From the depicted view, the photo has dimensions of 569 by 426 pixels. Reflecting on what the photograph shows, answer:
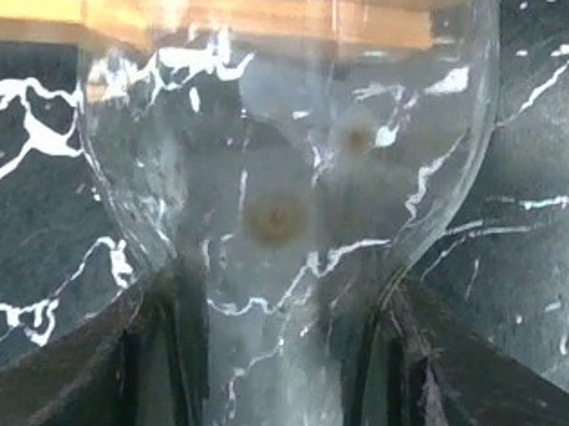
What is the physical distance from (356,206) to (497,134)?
3.54 inches

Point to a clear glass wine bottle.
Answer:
(286, 116)

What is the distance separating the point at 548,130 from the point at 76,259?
0.434 feet

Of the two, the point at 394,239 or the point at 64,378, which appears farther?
the point at 394,239

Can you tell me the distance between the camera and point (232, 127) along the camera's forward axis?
0.10 meters

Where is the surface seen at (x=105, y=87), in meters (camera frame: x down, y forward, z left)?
(-0.018, 0.112, 0.025)

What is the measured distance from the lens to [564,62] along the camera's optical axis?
7.13 inches

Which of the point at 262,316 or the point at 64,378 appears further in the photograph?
the point at 262,316

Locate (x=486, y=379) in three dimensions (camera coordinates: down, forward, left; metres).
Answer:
(0.019, 0.087, -0.023)

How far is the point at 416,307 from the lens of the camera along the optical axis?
0.381ft

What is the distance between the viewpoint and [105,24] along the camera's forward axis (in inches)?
4.34

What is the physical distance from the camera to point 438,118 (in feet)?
0.36

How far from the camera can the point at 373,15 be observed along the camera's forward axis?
4.04 inches

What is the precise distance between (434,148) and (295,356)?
36mm

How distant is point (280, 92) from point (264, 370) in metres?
0.04

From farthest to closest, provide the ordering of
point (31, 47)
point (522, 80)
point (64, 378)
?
point (31, 47) → point (522, 80) → point (64, 378)

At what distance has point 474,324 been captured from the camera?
0.622 feet

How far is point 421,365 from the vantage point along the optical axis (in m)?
0.09
